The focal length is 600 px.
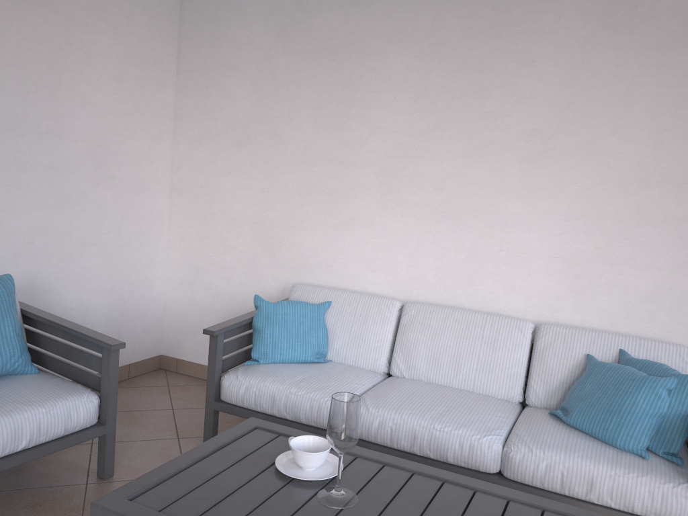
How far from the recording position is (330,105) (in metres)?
3.41

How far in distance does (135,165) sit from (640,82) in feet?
9.17

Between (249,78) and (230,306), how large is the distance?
4.65 ft

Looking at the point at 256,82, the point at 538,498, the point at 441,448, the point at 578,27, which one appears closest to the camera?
the point at 538,498

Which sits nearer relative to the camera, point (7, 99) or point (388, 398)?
point (388, 398)

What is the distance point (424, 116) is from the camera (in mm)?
3178

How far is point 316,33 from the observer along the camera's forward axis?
342cm

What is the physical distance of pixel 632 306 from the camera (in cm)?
281

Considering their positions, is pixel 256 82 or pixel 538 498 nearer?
pixel 538 498

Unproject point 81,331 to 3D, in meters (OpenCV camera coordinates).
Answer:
(-1.12, 0.31, 2.55)

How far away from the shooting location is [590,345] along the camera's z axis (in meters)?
2.69

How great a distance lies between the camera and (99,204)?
3428 millimetres

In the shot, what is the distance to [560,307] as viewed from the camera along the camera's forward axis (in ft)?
9.66

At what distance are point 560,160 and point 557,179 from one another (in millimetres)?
95

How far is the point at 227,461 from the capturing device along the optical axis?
69.8 inches

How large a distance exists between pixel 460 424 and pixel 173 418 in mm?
1633

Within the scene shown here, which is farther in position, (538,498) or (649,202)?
(649,202)

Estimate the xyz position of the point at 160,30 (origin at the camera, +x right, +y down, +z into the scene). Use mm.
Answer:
(-1137, -1407, 3685)

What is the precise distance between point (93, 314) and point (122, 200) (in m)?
0.69

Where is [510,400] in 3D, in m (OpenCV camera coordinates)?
(0.77, 0.66, 2.77)

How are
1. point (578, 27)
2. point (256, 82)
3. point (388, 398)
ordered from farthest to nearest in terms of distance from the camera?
1. point (256, 82)
2. point (578, 27)
3. point (388, 398)

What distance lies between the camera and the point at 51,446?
2.28 metres

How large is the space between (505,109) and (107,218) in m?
2.31
